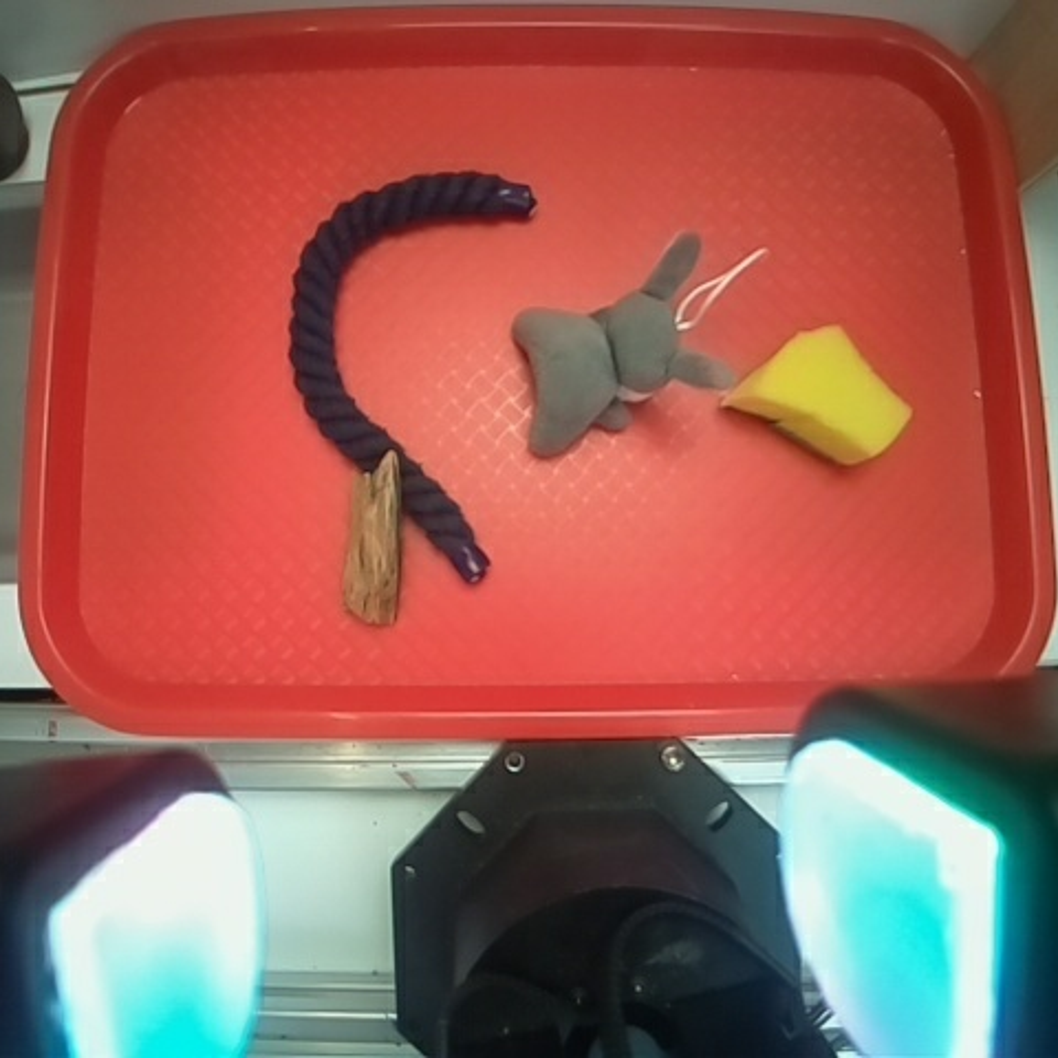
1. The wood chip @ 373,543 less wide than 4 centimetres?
Yes
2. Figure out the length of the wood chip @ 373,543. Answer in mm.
61 millimetres
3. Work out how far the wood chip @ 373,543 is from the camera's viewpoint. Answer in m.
0.271 metres
